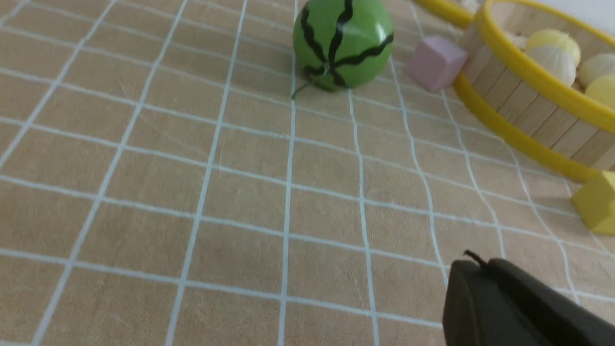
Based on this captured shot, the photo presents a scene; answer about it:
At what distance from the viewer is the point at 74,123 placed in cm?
24.7

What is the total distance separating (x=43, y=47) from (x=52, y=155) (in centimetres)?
9.5

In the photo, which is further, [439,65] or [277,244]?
[439,65]

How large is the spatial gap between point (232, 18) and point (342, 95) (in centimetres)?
11.7

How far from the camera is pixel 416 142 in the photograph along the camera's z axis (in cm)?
35.0

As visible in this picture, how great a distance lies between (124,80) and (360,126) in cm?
16.5

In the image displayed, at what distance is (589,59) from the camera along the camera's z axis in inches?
18.91

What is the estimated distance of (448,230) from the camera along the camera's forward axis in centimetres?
29.0

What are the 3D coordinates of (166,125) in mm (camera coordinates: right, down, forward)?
(-84, -28, 270)

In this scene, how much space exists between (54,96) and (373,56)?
0.206 m

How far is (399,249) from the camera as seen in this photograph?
0.867 ft

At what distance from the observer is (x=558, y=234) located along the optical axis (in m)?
0.329

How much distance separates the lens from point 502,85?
0.390m

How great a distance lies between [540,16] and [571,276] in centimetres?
34.1

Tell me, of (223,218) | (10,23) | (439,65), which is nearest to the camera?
(223,218)

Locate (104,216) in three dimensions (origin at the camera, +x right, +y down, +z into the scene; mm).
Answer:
(-95, 21, 214)

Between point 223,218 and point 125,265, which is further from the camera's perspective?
point 223,218

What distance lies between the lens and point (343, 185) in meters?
0.287

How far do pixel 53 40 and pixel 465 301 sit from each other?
0.294m

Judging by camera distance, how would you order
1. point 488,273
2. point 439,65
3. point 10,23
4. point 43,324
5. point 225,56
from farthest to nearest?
point 439,65 > point 225,56 > point 10,23 > point 43,324 > point 488,273

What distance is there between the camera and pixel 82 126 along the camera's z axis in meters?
0.248

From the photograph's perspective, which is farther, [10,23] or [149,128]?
[10,23]

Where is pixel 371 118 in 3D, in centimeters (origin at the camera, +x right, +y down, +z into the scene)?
(4.9, -4.3, 35.3)
